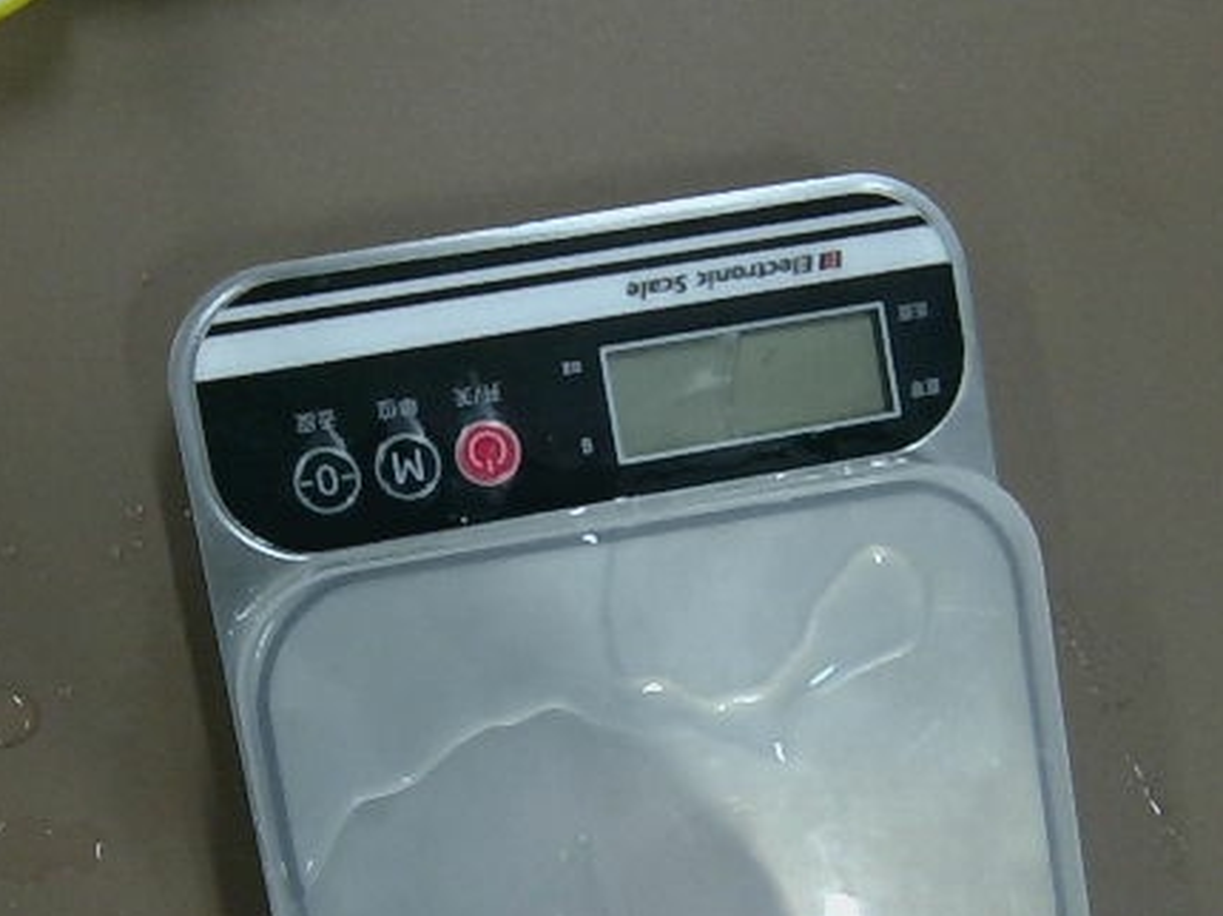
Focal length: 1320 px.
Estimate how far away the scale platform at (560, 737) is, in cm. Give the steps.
Actual span ≈ 14.3 cm
Endpoints: (252, 798), (1050, 642)
Apparent span = √((1050 − 252)² + (798 − 642)²) = 813 px
Depth = focal length × actual span ÷ apparent span = 1320 × 14.3 ÷ 813 = 23.2 cm
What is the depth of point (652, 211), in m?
0.238
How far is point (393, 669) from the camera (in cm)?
22.2
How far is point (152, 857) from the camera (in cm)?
25.5
